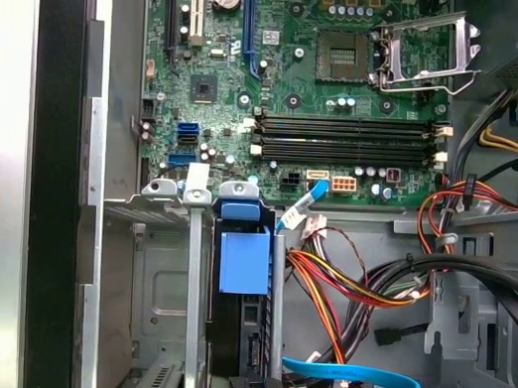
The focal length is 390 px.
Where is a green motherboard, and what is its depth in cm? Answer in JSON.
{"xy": [271, 74], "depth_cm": 31.1}
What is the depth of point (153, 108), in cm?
30.3
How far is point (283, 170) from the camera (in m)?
0.308
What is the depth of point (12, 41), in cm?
32.6
